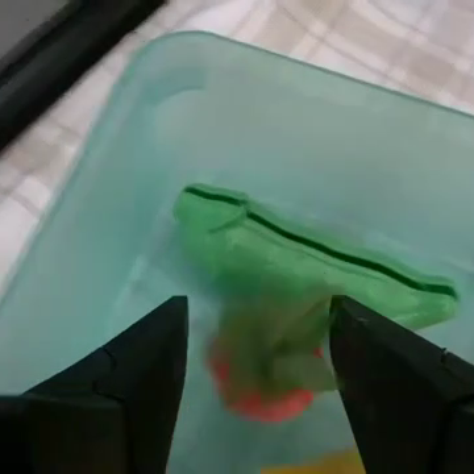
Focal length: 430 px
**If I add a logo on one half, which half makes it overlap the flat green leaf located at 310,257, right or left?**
Right

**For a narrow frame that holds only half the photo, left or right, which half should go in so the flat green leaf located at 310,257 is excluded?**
Left

